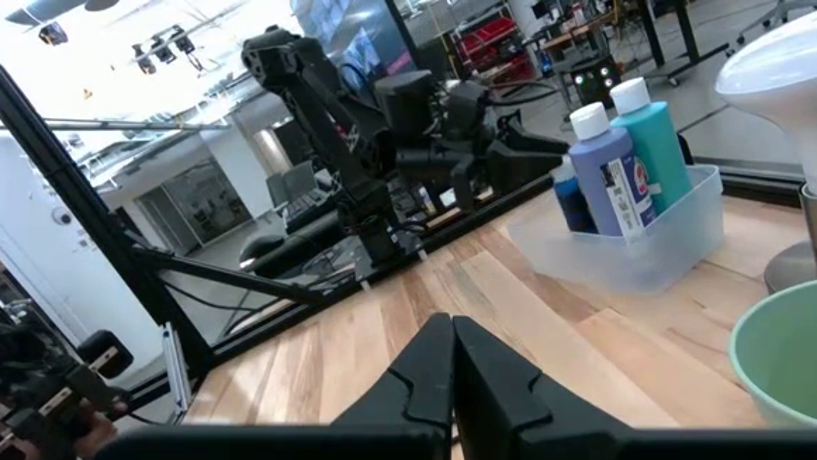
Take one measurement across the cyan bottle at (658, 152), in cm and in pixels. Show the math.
Actual size: about 11.1 cm
Edge pixels: (622, 83), (682, 196)
Apparent size = sqrt((682 - 622)^2 + (196 - 83)^2) = 128 px
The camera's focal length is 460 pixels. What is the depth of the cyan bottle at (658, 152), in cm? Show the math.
Distance = focal length * actual size / apparent size = 460 * 11.1 / 128 = 39.9 cm
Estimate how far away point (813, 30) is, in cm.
23.5
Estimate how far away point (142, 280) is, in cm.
72.2
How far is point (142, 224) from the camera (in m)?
4.272
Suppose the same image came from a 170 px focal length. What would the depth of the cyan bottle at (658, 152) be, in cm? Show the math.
Distance = focal length * actual size / apparent size = 170 * 11.1 / 128 = 14.7 cm
